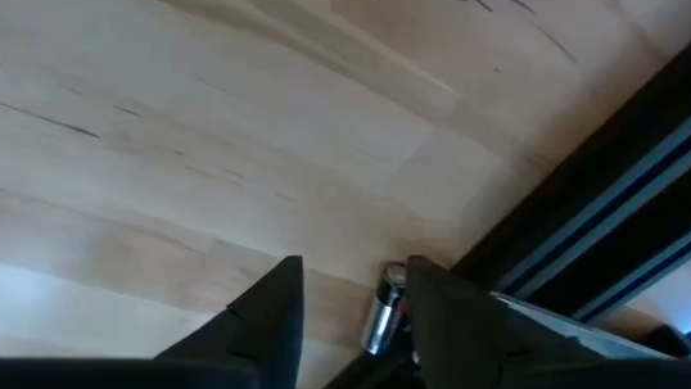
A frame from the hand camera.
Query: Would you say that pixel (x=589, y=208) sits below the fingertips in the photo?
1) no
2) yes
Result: 1
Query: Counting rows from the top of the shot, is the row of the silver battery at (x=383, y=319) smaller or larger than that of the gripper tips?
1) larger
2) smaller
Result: 1
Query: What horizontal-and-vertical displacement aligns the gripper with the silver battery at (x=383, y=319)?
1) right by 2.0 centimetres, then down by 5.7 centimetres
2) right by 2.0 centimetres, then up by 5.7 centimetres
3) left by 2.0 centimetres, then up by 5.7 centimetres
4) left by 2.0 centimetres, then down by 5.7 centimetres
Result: 1
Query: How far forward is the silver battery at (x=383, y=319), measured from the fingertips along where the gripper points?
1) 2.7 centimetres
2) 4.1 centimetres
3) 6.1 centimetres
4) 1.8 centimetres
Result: 3
